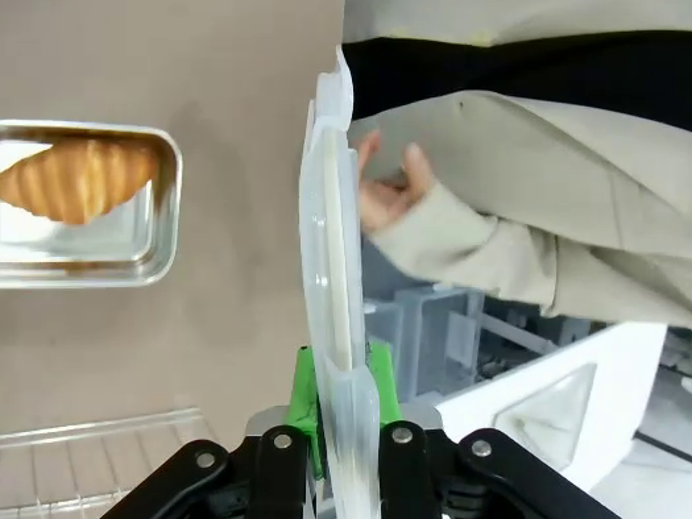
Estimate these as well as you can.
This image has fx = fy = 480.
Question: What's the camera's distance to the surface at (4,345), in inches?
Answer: Roughly 13.9 in from the viewpoint.

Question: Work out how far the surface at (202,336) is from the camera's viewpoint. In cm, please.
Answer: The surface at (202,336) sits about 46.7 cm away.

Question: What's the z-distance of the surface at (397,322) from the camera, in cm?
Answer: Close to 165.0 cm.

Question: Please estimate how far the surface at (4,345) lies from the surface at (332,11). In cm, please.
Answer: About 47.3 cm, straight-line.

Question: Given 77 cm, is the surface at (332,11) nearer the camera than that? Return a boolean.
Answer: true

